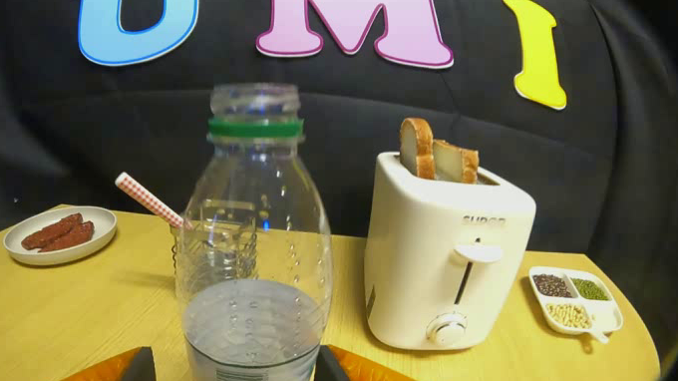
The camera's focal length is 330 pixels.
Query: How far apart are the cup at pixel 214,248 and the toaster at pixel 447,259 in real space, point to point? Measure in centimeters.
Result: approximately 17.7 cm
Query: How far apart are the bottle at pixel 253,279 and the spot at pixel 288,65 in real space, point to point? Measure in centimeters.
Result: approximately 49.2 cm
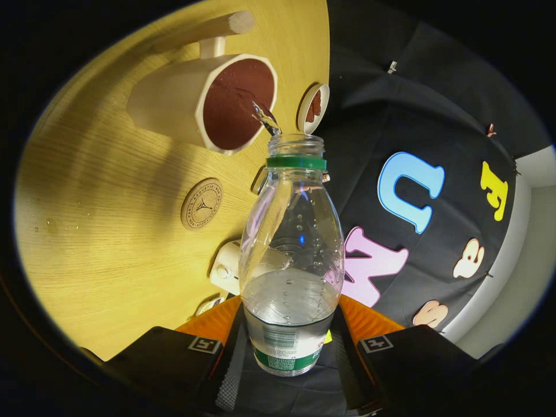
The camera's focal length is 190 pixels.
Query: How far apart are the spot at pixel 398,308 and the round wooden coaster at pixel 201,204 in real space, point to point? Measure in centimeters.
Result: approximately 87.9 cm
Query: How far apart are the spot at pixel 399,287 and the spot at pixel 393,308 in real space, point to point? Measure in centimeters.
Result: approximately 12.7 cm
